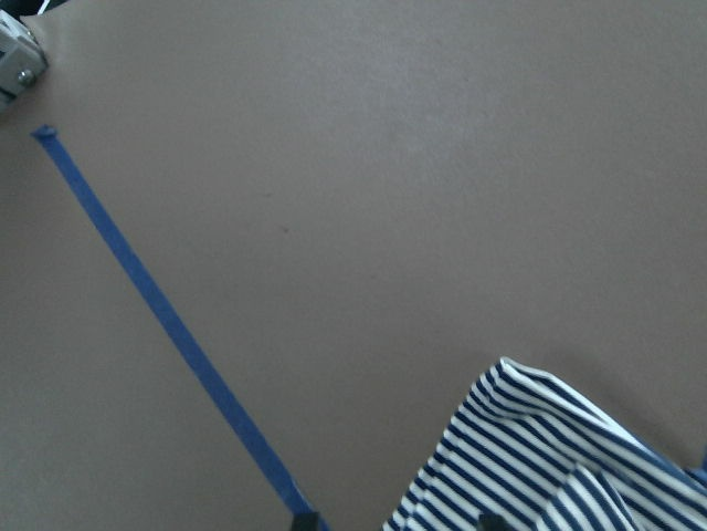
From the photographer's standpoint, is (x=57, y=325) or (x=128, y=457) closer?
(x=128, y=457)

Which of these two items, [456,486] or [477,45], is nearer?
[456,486]

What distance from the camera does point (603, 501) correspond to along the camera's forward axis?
0.178 m

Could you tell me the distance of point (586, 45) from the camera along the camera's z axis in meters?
0.231

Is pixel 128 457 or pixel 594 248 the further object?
pixel 128 457

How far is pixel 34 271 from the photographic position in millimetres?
288

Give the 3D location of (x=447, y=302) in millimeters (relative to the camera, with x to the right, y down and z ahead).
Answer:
(41, 17, 222)

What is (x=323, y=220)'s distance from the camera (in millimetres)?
247

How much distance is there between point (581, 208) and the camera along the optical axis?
21.6cm

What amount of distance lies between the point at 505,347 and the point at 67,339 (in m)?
0.224

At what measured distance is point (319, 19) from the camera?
0.893ft

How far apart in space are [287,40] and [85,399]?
21.6 cm

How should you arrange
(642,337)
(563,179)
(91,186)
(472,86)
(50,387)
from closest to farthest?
(642,337), (563,179), (472,86), (50,387), (91,186)

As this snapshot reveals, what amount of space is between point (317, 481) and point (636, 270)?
159 mm

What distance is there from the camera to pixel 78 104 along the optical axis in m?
0.304

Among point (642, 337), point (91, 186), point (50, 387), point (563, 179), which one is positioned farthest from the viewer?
point (91, 186)

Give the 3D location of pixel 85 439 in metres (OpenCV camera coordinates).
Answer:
(-0.136, 0.089, 0.257)

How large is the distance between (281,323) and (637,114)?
0.600 ft

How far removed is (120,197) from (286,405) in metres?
0.150

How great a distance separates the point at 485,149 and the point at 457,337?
0.086 m

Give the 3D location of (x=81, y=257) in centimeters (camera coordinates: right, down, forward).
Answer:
(-15.1, -0.4, 28.1)

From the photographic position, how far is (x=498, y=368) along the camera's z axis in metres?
0.200

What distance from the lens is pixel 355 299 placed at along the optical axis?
9.22 inches
